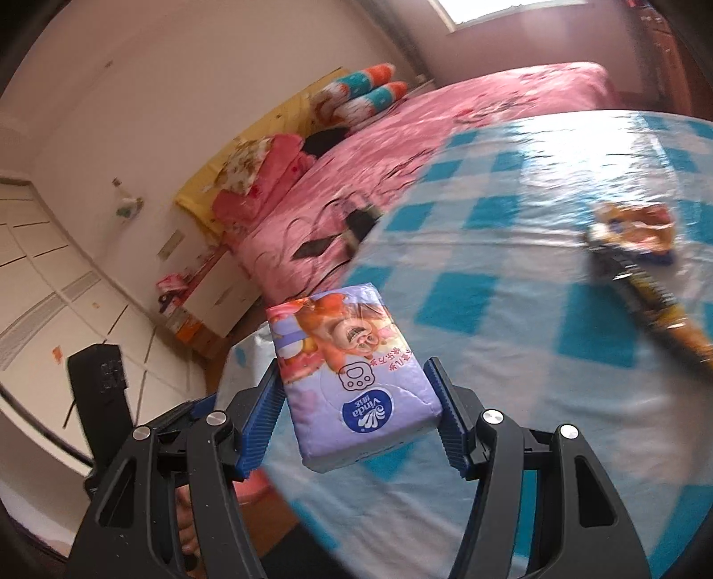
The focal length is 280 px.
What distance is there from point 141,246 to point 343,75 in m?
2.314

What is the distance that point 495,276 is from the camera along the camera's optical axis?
0.194 metres

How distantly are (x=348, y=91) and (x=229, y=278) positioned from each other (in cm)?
156.1

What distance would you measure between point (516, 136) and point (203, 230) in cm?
208.4

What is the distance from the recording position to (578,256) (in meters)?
0.152

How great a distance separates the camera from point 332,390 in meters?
0.095

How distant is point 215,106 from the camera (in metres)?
1.585

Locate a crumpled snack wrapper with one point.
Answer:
(641, 267)

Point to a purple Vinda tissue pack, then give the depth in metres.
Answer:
(357, 373), 0.099 metres

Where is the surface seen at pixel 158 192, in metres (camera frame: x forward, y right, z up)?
(1.565, -1.523, 0.777)

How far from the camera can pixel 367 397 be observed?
0.301ft

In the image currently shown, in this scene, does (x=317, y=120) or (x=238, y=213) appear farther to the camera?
(x=317, y=120)

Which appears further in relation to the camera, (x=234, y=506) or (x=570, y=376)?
(x=570, y=376)

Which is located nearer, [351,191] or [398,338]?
[398,338]

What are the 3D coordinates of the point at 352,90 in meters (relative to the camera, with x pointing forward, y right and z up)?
(1.581, -0.050, 1.475)

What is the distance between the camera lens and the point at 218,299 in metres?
1.677

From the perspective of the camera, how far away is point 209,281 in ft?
5.296

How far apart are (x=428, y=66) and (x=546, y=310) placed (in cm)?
307.1

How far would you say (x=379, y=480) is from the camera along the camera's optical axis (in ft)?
0.469
